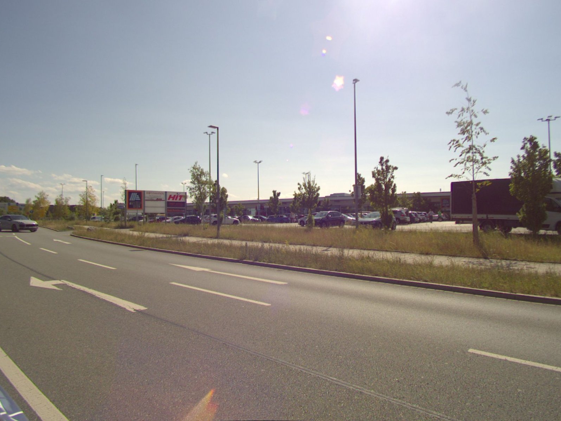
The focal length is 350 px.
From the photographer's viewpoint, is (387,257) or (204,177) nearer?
(387,257)

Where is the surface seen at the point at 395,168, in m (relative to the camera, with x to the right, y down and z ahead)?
(7.34, -2.64, 22.82)

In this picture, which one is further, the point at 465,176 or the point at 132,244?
the point at 132,244

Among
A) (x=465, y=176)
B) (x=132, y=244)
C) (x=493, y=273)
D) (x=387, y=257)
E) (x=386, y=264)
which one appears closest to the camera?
(x=493, y=273)

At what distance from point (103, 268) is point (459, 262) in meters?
11.1

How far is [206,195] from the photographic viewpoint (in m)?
27.3

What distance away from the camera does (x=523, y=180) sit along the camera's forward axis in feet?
61.7

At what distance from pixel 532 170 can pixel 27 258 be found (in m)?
22.8

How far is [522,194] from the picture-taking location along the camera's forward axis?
736 inches

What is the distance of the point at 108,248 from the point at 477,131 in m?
17.7

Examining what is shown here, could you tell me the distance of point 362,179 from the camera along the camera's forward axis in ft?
137

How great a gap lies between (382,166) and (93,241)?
63.7 feet

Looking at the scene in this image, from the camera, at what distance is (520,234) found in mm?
19263

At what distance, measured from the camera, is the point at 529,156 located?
60.0ft

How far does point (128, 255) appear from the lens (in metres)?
13.8

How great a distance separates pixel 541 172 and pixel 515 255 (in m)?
7.53

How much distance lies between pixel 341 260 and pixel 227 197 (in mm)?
26749

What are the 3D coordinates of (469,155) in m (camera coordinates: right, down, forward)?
(8.01, -2.25, 15.25)

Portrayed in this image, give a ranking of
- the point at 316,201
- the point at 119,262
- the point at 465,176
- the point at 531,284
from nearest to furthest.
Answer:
the point at 531,284 → the point at 119,262 → the point at 465,176 → the point at 316,201

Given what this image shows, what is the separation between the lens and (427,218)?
5453 cm

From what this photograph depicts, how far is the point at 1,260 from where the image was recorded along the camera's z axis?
1143 centimetres

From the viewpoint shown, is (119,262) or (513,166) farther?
(513,166)

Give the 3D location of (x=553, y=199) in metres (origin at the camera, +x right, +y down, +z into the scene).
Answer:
(14.43, -0.55, 19.25)
